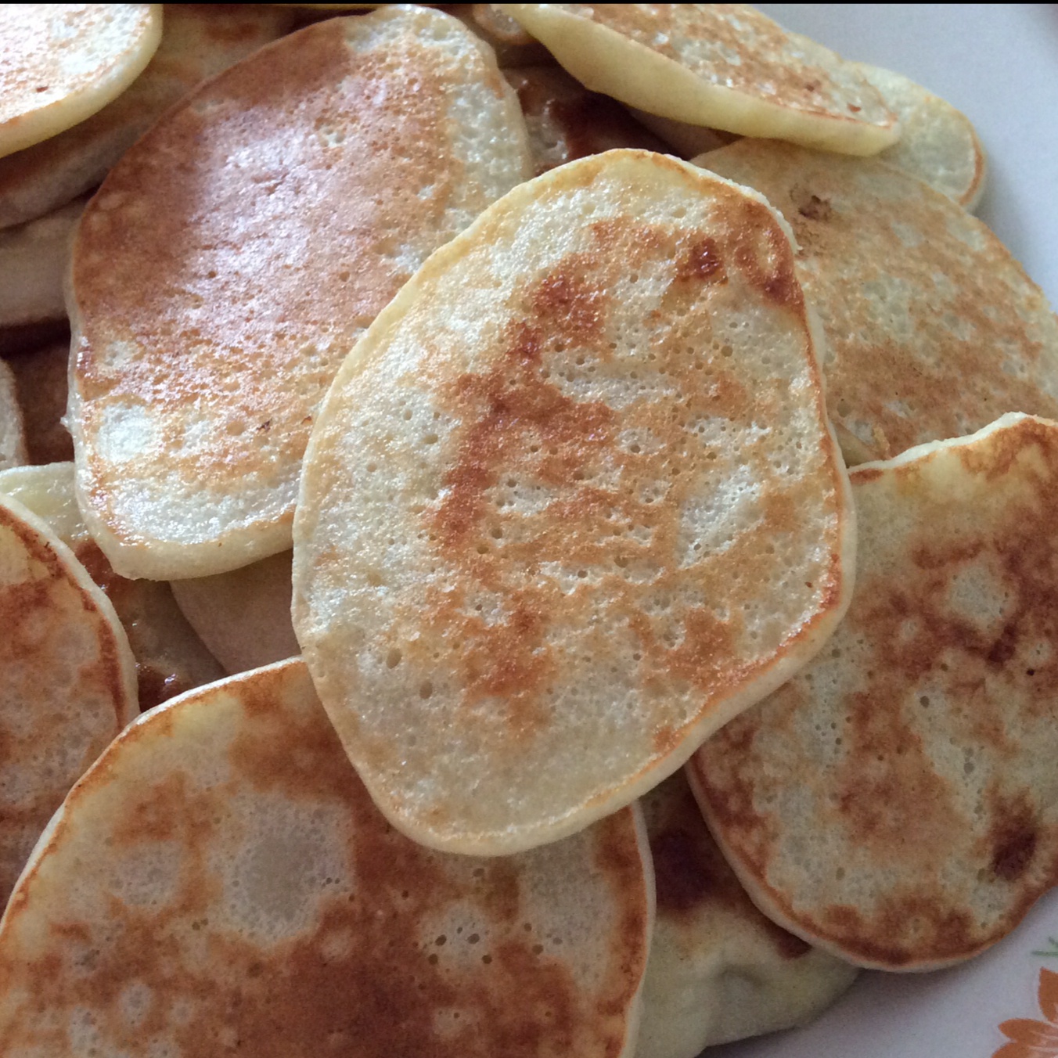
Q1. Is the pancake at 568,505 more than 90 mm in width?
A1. no

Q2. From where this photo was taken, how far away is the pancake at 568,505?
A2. 216 mm

